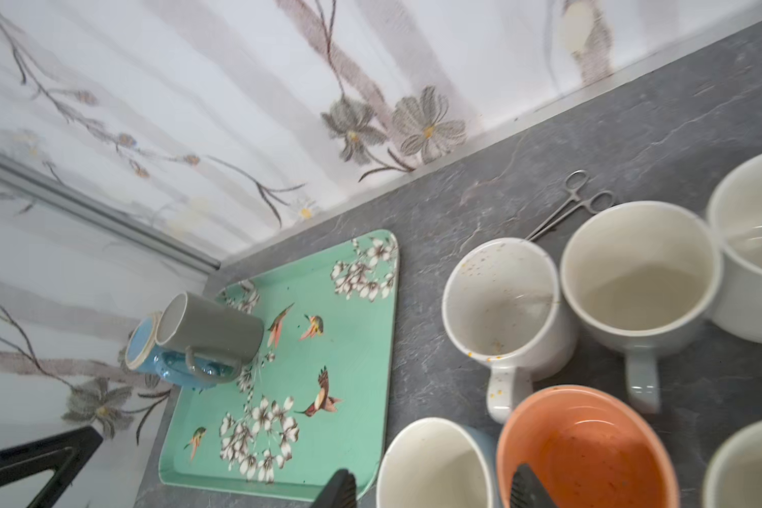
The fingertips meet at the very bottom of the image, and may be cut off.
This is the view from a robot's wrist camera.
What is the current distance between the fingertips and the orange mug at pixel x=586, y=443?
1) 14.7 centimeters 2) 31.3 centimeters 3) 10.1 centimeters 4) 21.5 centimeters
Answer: 4
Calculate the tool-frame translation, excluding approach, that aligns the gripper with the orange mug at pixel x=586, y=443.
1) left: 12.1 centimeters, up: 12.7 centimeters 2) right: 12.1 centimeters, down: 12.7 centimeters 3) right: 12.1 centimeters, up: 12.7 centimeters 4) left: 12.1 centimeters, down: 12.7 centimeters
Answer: 2
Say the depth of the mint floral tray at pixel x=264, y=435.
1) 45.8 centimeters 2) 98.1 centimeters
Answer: 1
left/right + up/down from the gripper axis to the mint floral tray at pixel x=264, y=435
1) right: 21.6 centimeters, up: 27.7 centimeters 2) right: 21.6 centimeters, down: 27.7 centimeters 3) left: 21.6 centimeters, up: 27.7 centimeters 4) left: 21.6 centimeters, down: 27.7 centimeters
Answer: 4
